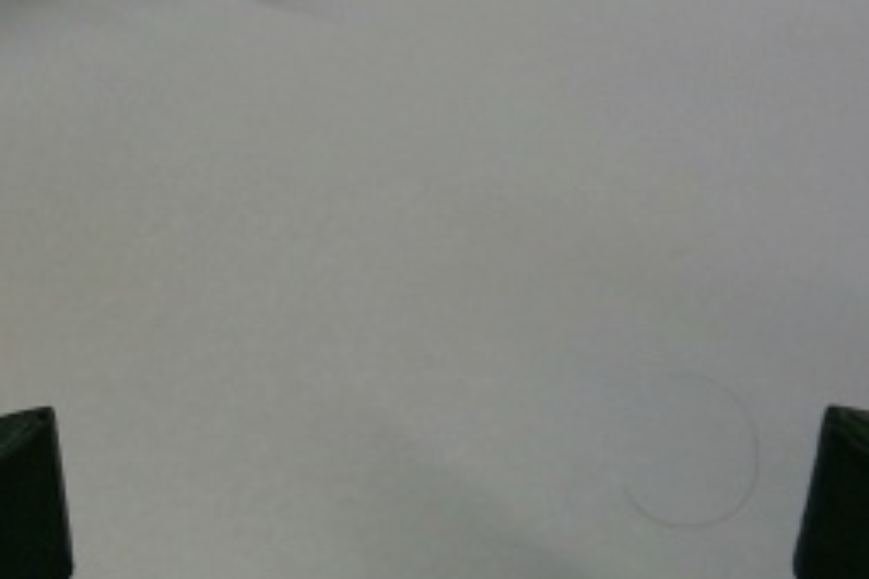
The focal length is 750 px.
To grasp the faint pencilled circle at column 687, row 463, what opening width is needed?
2.6 centimetres.

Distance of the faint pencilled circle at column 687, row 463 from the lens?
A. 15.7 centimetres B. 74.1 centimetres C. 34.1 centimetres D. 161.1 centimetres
A

